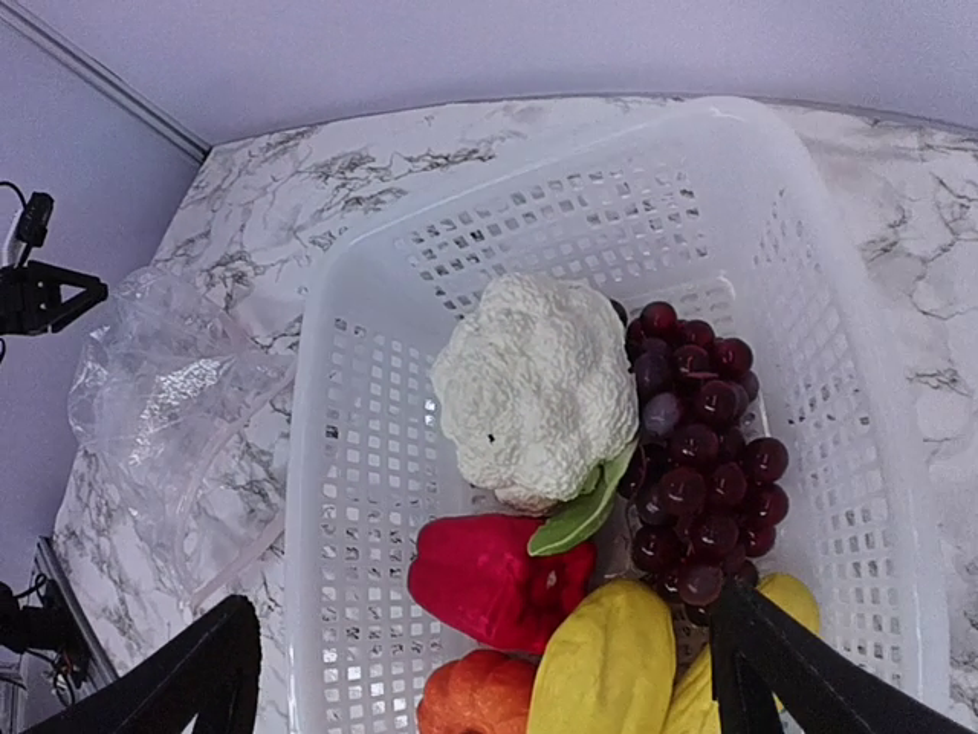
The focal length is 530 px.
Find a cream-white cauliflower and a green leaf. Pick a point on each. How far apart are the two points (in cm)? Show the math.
Cream-white cauliflower: at (531, 378), depth ~ 21.5 cm
Green leaf: at (586, 513), depth ~ 20.6 cm
Offset in the image plane ~ 5.9 cm
Depth offset = 21.5 - 20.6 = 0.9 cm
Total distance = sqrt(offset in the image plane**2 + depth offset**2) = sqrt(5.9**2 + 0.9**2) = 6.0 cm
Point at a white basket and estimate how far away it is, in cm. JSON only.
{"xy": [697, 207], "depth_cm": 24.5}
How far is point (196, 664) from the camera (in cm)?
6.7
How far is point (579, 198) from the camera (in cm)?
25.5
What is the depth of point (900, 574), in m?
0.12
